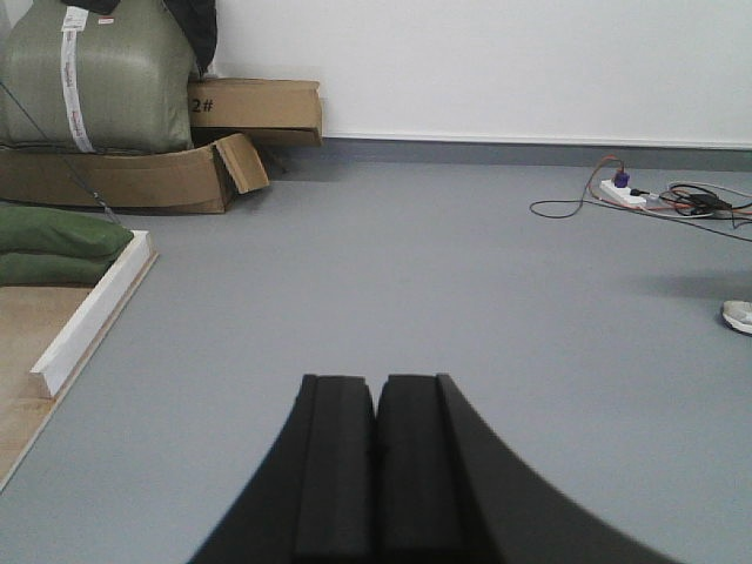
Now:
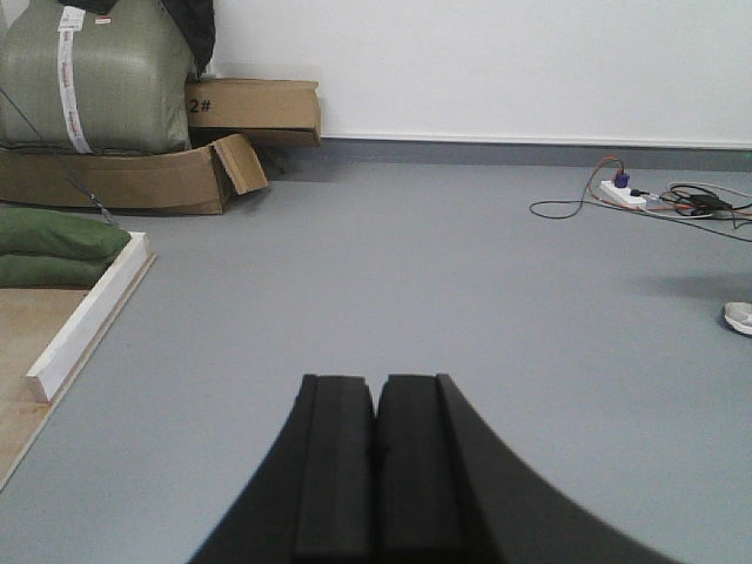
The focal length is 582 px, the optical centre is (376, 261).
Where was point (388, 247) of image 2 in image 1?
[389, 246]
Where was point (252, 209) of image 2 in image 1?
[253, 208]
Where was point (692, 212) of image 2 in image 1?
[692, 211]
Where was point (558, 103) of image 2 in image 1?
[559, 103]
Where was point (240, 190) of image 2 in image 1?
[241, 190]
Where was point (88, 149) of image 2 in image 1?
[91, 148]
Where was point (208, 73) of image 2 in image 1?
[210, 73]
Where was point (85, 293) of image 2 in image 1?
[88, 290]
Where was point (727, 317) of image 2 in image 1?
[726, 316]
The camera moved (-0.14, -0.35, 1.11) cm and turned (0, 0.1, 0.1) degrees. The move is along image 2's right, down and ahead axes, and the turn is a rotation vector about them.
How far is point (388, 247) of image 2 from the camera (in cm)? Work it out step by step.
In image 1: (389, 246)
Lens distortion: small
With the camera's turn undone = (389, 246) rotated by (0, -0.1, -0.1) degrees = (388, 246)
Parallax in y = 246 - 247 = -1 px, too small to triangulate
Depth ≈ 197.8 cm
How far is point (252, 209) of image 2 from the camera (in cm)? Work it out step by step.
In image 1: (253, 208)
Lens distortion: small
With the camera's turn undone = (253, 208) rotated by (0, -0.1, -0.1) degrees = (252, 208)
Parallax in y = 208 - 209 = -1 px, too small to triangulate
Depth ≈ 220.0 cm
